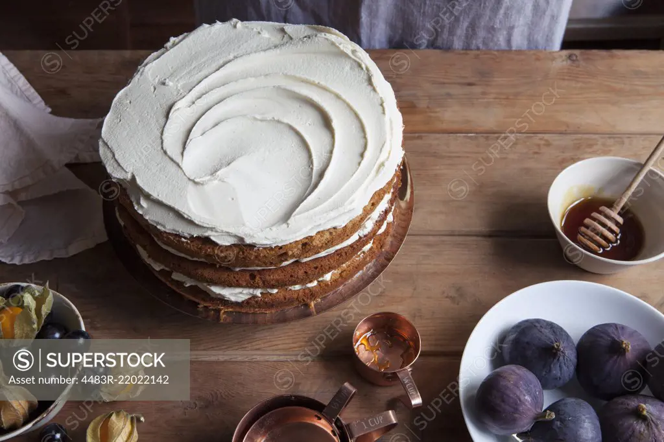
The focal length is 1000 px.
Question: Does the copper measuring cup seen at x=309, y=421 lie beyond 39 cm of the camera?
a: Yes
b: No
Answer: a

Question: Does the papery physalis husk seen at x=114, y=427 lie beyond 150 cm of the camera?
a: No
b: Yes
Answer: a

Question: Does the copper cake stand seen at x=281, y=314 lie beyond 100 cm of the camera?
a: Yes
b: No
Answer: b

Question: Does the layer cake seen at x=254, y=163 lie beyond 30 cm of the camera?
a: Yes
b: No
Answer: a

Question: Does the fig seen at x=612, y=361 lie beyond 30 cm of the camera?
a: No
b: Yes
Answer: b

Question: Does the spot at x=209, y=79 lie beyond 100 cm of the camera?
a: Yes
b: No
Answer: b

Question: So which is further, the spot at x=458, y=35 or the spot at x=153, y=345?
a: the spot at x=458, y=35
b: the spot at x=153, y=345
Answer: a

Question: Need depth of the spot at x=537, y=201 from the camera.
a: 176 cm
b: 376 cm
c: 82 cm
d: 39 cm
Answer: c

